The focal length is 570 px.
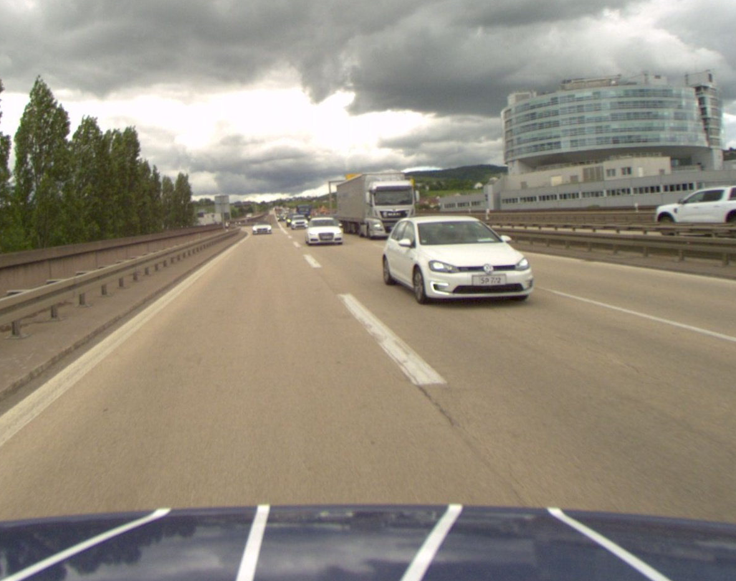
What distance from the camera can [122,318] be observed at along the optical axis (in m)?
9.01

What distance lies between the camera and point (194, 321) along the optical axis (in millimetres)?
9058

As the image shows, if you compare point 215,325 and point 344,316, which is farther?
point 344,316

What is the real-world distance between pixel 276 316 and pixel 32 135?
3586 cm

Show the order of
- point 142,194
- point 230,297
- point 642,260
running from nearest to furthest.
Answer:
point 230,297 → point 642,260 → point 142,194

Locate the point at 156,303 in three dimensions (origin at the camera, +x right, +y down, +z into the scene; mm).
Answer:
(-4268, 293, 10874)

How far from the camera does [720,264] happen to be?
48.8ft

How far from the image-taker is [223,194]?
155 feet

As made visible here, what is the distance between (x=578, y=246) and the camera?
835 inches

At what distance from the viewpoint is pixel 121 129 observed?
55.4 m

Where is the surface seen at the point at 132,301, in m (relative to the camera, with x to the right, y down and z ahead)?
(-4.77, 0.26, 10.84)

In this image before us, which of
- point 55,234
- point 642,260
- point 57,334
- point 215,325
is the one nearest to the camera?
point 57,334

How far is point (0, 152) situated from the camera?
27466 millimetres

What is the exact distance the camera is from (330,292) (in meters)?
11.9

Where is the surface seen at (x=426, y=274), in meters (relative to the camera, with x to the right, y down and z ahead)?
(0.94, -0.30, 10.58)

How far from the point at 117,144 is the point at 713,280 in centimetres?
5470

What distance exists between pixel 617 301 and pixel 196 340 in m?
7.09

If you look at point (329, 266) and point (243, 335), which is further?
point (329, 266)

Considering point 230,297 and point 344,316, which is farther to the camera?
point 230,297

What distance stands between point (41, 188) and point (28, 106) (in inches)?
288

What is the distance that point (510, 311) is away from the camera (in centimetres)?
964

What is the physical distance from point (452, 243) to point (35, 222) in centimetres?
3444

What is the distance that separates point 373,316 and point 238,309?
103 inches
